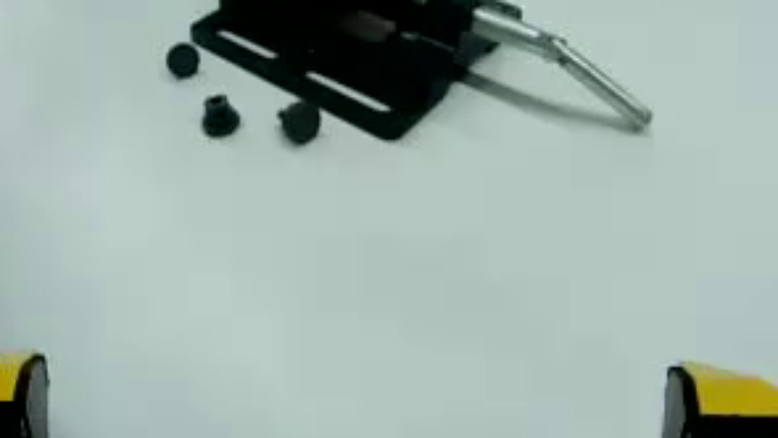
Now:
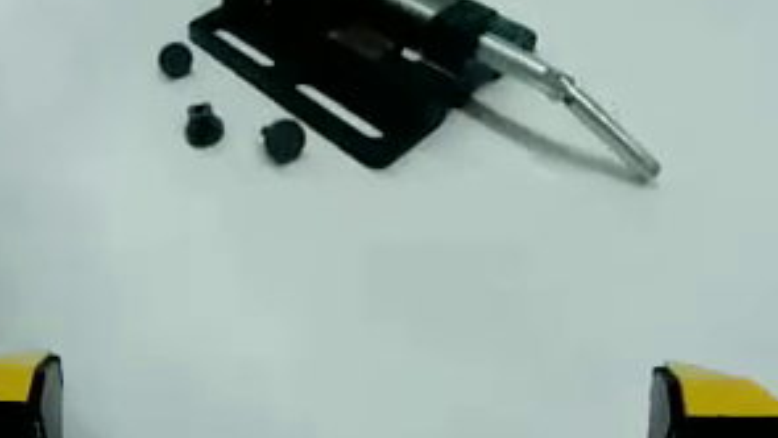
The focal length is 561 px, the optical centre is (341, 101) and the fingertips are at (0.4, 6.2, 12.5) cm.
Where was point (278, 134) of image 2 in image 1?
[295, 116]
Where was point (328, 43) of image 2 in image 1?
[331, 31]
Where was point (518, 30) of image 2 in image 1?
[504, 5]
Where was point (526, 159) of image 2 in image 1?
[526, 120]
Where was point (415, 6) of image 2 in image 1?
out of view
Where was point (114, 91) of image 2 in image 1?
[120, 95]
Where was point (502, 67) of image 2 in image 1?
[497, 36]
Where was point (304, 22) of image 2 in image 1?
[304, 15]
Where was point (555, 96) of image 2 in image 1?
[550, 57]
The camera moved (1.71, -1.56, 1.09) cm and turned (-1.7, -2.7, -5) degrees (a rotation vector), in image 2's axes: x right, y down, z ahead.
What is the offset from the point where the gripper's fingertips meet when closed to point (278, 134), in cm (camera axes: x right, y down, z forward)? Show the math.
Match in image 1: (295, 116)
Lens distortion: small
With the camera's turn undone = (295, 116) rotated by (1.7, 2.7, 5) degrees = (321, 96)
Parallax in x = 321 − 278 = 43 px
Pixels from centre = 321 − 341 = -20 px
Depth = (focal length × move right − pixels from centre × move ahead) ÷ parallax = (561 × 1.71 − (-20) × 1.09) ÷ 43 = (959.31 − (-21.8)) ÷ 43 = 981.11 ÷ 43 = 22.8 cm
Right of the camera = (x − centre x) × depth ÷ focal length = (278 − 341) × 22.8 ÷ 561 = -2.6 cm
Down from the camera = (y − centre y) × depth ÷ focal length = (134 − 101) × 22.8 ÷ 561 = 1.3 cm
Offset = (right, down, depth) − fingertips = (-2.6, 1.3, 22.8) − (0.4, 6.2, 12.5) = (-3.0, -4.9, 10.3) cm
Between the fingers? no
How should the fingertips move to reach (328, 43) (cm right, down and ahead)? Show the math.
Match in image 1: (331, 31)
Lens distortion: small
With the camera's turn undone = (331, 31) rotated by (1.7, 2.7, 5) degrees = (364, 15)
Parallax in x = 364 − 328 = 36 px
Pixels from centre = 364 − 341 = 23 px
Depth = (focal length × move right − pixels from centre × move ahead) ÷ parallax = (561 × 1.71 − 23 × 1.09) ÷ 36 = (959.31 − 25.07) ÷ 36 = 934.24 ÷ 36 = 26.0 cm
Right of the camera = (x − centre x) × depth ÷ focal length = (328 − 341) × 26.0 ÷ 561 = -0.6 cm
Down from the camera = (y − centre y) × depth ÷ focal length = (43 − 101) × 26.0 ÷ 561 = -2.7 cm
Offset = (right, down, depth) − fingertips = (-0.6, -2.7, 26.0) − (0.4, 6.2, 12.5) = (-1.0, -8.9, 13.5) cm
Between the fingers? no
